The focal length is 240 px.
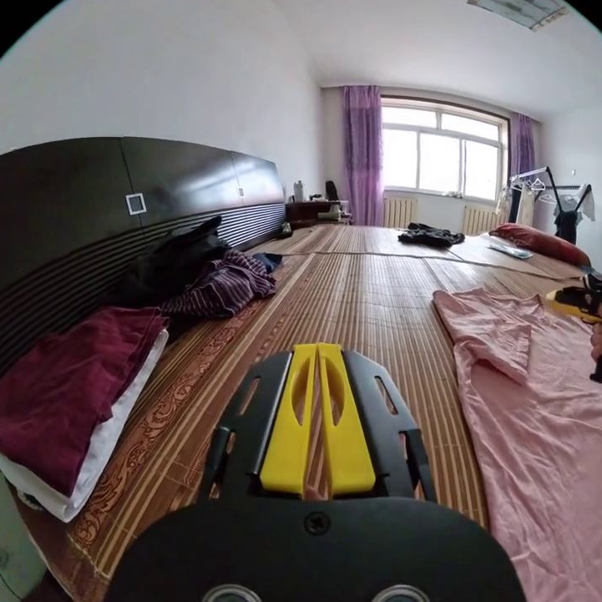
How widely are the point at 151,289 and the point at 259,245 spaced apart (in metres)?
1.111

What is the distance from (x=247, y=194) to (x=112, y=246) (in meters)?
1.151

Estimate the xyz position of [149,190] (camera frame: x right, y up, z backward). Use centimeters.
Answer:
(-63.6, 49.3, -84.7)

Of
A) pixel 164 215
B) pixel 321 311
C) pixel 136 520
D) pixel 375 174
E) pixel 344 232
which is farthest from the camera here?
pixel 375 174

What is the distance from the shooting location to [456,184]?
362.5cm

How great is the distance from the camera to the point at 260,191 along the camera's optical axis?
1.854 m

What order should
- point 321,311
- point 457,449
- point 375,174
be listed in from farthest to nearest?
point 375,174, point 321,311, point 457,449

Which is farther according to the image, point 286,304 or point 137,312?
point 286,304

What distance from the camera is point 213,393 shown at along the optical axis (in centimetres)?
34.4

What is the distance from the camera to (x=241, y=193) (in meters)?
1.580

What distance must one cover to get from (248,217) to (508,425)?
5.804 feet

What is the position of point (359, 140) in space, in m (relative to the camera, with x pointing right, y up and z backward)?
(0.981, 2.924, -3.710)

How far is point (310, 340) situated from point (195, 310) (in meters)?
0.323

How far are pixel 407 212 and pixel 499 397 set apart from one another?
4568 millimetres

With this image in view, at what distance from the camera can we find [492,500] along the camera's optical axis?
13.5 cm

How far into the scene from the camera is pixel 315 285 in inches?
29.06

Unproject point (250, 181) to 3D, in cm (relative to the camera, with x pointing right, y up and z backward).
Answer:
(-38.2, 92.1, -169.5)

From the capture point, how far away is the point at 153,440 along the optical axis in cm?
25.5

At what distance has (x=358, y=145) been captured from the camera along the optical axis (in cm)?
374.6

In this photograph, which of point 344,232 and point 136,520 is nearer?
point 136,520

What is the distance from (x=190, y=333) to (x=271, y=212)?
1.741m

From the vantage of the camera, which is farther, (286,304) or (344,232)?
(344,232)

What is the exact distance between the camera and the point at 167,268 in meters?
0.649
